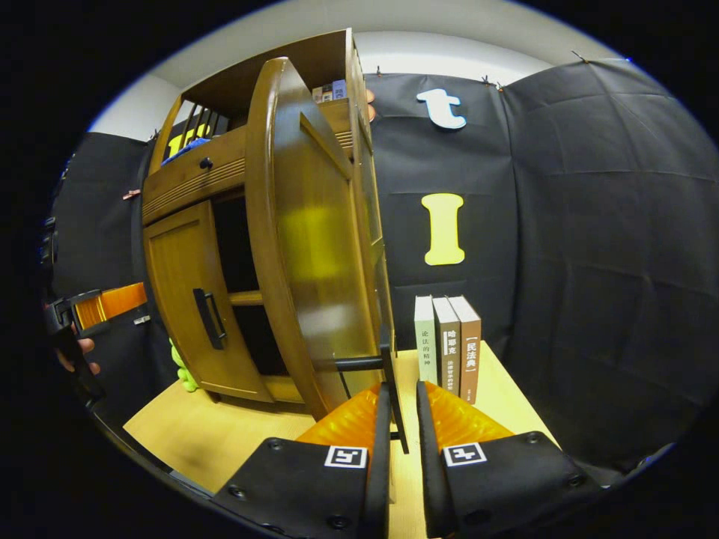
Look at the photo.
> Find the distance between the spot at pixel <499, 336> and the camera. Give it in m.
0.982 m
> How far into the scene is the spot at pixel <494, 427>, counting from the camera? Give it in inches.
2.7 in
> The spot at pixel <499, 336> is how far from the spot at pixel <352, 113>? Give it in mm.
1173 mm
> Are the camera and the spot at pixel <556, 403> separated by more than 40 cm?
Yes
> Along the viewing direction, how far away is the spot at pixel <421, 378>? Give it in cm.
49.8 cm
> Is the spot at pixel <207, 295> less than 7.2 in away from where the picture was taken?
No
